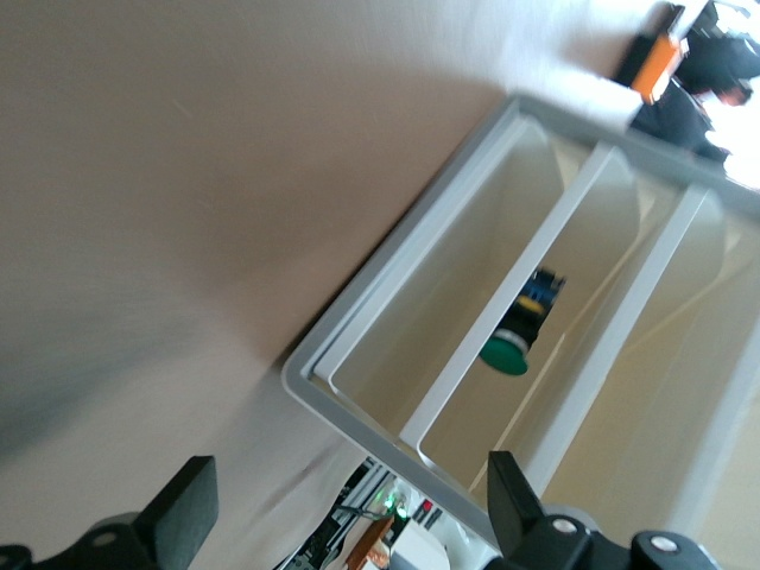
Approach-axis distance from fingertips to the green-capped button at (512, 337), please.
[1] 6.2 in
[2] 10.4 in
[1] 6.2 in
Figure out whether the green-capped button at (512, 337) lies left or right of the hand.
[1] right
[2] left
[1] right
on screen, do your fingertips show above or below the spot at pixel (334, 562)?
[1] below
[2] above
[2] above
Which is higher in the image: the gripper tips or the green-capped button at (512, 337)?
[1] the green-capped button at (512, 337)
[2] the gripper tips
[1] the green-capped button at (512, 337)
